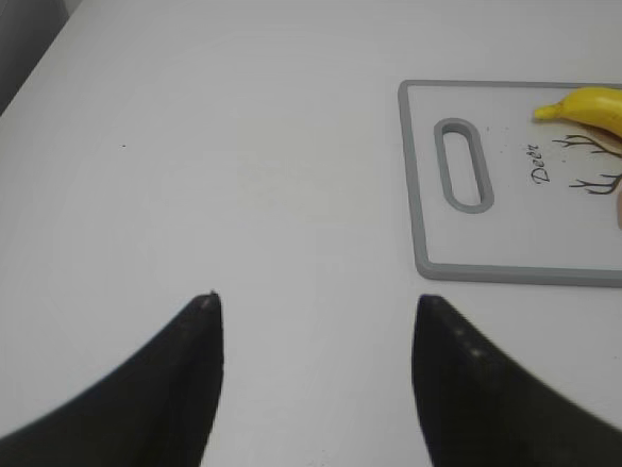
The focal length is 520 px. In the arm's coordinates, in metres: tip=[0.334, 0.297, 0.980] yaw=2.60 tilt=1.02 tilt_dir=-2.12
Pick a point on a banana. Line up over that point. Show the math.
Banana: pixel (616, 111)
Going straight down, the gripper lands: below the image
Error right in the image ≈ 0.266 m
Error up in the image ≈ 0.292 m
Image right, in the arm's axes = (cos(yaw), sin(yaw)) = (cos(2.60), sin(2.60)) = (-0.857, 0.516)
Image up, in the arm's axes = (-sin(yaw), cos(yaw)) = (-0.516, -0.857)
Move = error right × image right + error up × image up = 0.266 × (-0.857, 0.516) + 0.292 × (-0.516, -0.857) = (-0.379, -0.113) m
New position = tip + move = (0.334, 0.297) + (-0.379, -0.113) = (-0.045, 0.184) m
Length of the move = √((-0.379)² + (-0.113)²) = 0.395 m
Already lined up (within 0.02 m)? 0.395 ≥ 0.02, so no
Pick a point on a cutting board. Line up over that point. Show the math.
Cutting board: pixel (521, 200)
Going straight down, the gripper lands: below the image
Error right in the image ≈ 0.175 m
Error up in the image ≈ 0.214 m
Image right, in the arm's axes = (cos(yaw), sin(yaw)) = (cos(2.60), sin(2.60)) = (-0.857, 0.516)
Image up, in the arm's axes = (-sin(yaw), cos(yaw)) = (-0.516, -0.857)
Move = error right × image right + error up × image up = 0.175 × (-0.857, 0.516) + 0.214 × (-0.516, -0.857) = (-0.260, -0.093) m
New position = tip + move = (0.334, 0.297) + (-0.260, -0.093) = (0.074, 0.204) m
Length of the move = √((-0.260)² + (-0.093)²) = 0.276 m
Already lined up (within 0.02 m)? 0.276 ≥ 0.02, so no
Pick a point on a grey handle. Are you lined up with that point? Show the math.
Grey handle: pixel (457, 126)
Going straight down, the gripper lands: below the image
Error right in the image ≈ 0.139 m
Error up in the image ≈ 0.303 m
Image right, in the arm's axes = (cos(yaw), sin(yaw)) = (cos(2.60), sin(2.60)) = (-0.857, 0.516)
Image up, in the arm's axes = (-sin(yaw), cos(yaw)) = (-0.516, -0.857)
Move = error right × image right + error up × image up = 0.139 × (-0.857, 0.516) + 0.303 × (-0.516, -0.857) = (-0.275, -0.188) m
New position = tip + move = (0.334, 0.297) + (-0.275, -0.188) = (0.059, 0.109) m
Length of the move = √((-0.275)² + (-0.188)²) = 0.333 m
Lined up (within 0.02 m)? 0.333 ≥ 0.02, so no
